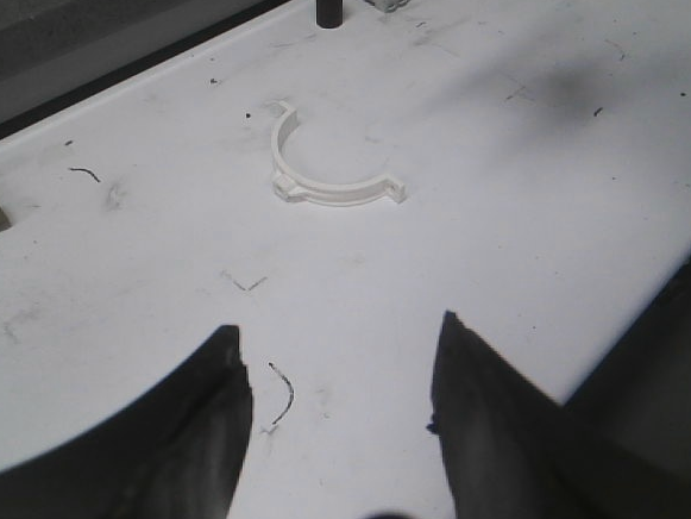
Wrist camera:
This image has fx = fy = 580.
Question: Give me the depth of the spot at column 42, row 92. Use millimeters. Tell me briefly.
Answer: Somewhere near 530 millimetres.

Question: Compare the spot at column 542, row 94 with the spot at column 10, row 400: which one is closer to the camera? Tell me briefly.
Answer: Should be the spot at column 10, row 400.

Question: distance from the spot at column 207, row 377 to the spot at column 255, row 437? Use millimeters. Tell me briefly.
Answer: ~291 millimetres

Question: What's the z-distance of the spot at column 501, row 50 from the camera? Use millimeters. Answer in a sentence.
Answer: Its depth is about 609 millimetres.

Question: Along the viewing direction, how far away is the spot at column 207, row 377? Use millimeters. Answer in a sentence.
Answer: It's about 95 millimetres away.

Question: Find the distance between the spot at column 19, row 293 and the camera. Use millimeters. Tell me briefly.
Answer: 430 millimetres, roughly.

